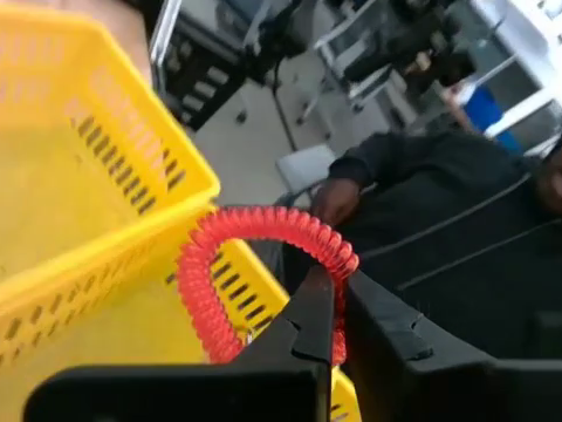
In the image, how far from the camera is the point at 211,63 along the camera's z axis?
75.4 centimetres

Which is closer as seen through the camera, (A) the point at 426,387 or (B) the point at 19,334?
(A) the point at 426,387

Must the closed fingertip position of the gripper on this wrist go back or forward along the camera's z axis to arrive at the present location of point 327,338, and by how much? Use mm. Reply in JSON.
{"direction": "back", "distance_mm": 43}

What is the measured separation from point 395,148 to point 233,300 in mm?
532

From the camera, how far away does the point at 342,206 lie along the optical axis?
0.620 metres

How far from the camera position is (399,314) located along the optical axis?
74 millimetres

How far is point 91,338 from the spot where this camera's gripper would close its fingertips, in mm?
131

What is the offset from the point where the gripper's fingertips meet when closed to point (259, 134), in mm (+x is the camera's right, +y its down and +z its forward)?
(-151, -509, 2329)

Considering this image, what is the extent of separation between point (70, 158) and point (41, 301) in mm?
114

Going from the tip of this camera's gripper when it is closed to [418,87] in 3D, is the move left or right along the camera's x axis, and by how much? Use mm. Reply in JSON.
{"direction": "right", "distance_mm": 208}

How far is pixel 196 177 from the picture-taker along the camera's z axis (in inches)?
8.10

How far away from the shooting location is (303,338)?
0.065 meters

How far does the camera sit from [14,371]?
0.492 ft

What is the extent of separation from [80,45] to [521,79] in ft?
14.007

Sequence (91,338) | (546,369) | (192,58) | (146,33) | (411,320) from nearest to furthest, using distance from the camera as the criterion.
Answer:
(546,369) < (411,320) < (91,338) < (146,33) < (192,58)

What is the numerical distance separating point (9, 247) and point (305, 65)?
3.586 m

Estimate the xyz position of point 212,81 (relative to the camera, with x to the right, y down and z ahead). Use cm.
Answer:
(-13.9, -26.4, 78.5)

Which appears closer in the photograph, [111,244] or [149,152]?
[111,244]

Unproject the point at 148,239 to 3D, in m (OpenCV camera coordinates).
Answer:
(-0.060, 0.013, 0.175)

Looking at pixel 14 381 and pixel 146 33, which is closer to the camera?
pixel 14 381

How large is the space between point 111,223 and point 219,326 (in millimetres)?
140

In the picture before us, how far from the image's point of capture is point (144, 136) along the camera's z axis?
0.698ft

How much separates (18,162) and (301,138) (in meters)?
2.736

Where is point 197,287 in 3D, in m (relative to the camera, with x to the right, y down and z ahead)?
(-0.023, 0.021, 0.104)

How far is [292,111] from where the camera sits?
3.007 m

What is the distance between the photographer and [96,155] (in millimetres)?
224

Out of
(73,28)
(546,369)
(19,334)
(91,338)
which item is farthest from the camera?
(73,28)
